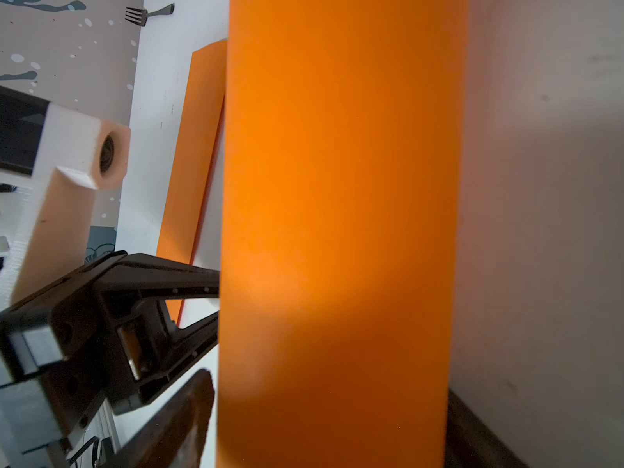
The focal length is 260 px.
how much further forward from the jaw tips to the narrower orange sheet at (206, 82)
Options: 36 cm | 21 cm
21 cm
Q: Based on the wrist camera image, which vertical direction must the end effector shift to point directly at the narrower orange sheet at (206, 82)?
Options: down | up
up
how much do we shift the wrist sideways to center the fingers on the narrower orange sheet at (206, 82)
Options: left by 10 cm | right by 10 cm
left by 10 cm
